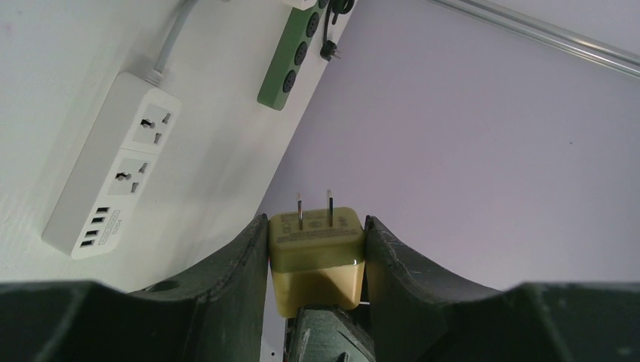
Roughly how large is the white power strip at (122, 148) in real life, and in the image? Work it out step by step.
Physical size ~ 15.2 cm
Opposite edges: (71, 255), (152, 86)
Apparent size = sqrt((152 - 71)**2 + (255 - 86)**2) = 187 px
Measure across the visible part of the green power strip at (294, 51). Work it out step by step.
Physical size ~ 4.5 cm
Opposite edges: (278, 45), (305, 56)
Apparent size = sqrt((305 - 278)**2 + (56 - 45)**2) = 29 px
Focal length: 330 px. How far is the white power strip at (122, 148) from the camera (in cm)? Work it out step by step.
Depth = focal length * physical size / apparent size = 330 * 15.2 / 187 = 26.8 cm
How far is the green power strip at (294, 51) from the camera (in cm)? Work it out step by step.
Depth = focal length * physical size / apparent size = 330 * 4.5 / 29 = 51.2 cm
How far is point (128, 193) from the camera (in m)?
0.287
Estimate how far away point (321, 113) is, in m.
0.786
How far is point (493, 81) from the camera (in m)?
0.720
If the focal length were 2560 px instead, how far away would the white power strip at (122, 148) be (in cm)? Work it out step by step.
Depth = focal length * physical size / apparent size = 2560 * 15.2 / 187 = 208.1 cm
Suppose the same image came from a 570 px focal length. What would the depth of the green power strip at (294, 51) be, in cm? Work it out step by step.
Depth = focal length * physical size / apparent size = 570 * 4.5 / 29 = 88.4 cm
